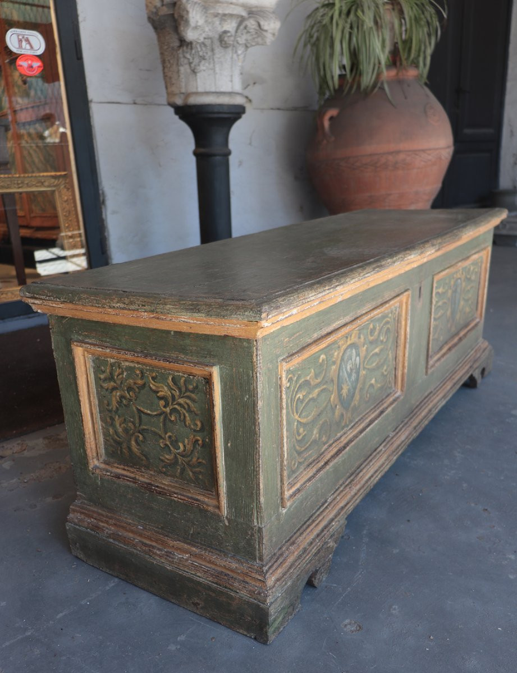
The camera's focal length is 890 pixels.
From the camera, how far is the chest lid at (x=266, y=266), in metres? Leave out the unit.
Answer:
2.09
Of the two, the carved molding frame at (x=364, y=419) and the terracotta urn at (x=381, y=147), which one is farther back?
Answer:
terracotta urn
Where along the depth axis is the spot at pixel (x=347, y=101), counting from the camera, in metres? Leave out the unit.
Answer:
4.34
